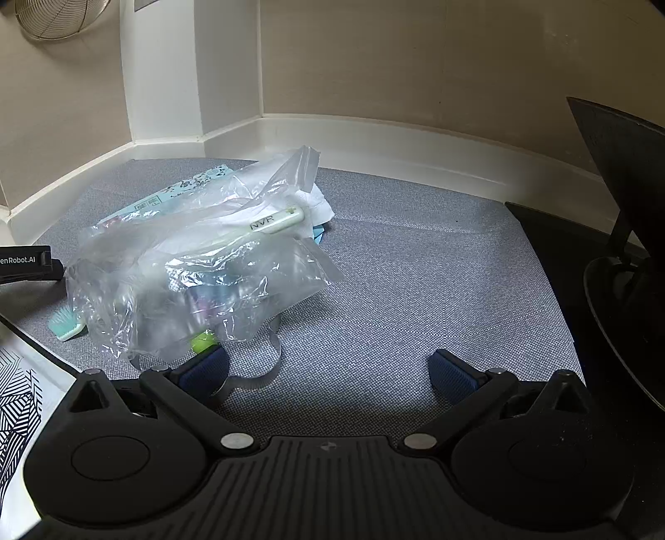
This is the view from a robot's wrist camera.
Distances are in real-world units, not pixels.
Distance from the spot at (278, 318) to the spot at (493, 309)? A rough figure will do.
The distance is about 126 millimetres.
Which object lies further away from the lens, the spot at (375, 425) or the spot at (465, 61)?
The spot at (465, 61), I'd say.
Depth of the spot at (474, 324) from the viewer? A rough figure will do.
I'd estimate 166 millimetres.
Say the depth of the spot at (349, 298). A rough figure will do.
Around 182 millimetres.
I'm trying to figure out if the spot at (569, 358) or the spot at (493, 309) is closer to the camera. Which?
The closer one is the spot at (569, 358).
Calculate the distance from the spot at (474, 324) to the spot at (569, 358). A rough figure will do.
Just about 61 millimetres.
